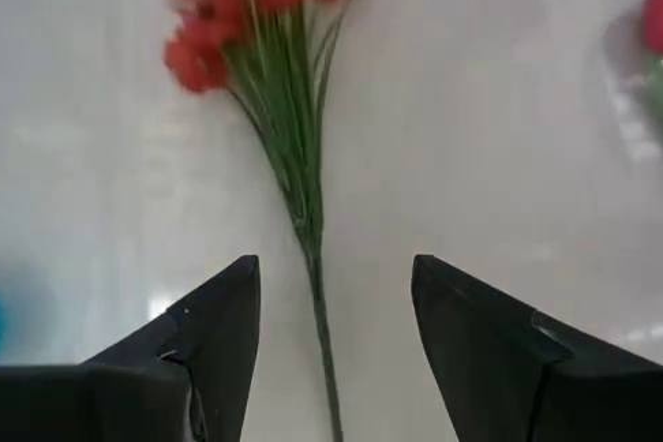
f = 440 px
* **sideways and up-down gripper shift to the red blossom spray at (x=265, y=33):** left: 27 millimetres, then up: 59 millimetres
* **estimated depth of the red blossom spray at (x=265, y=33):** 232 millimetres
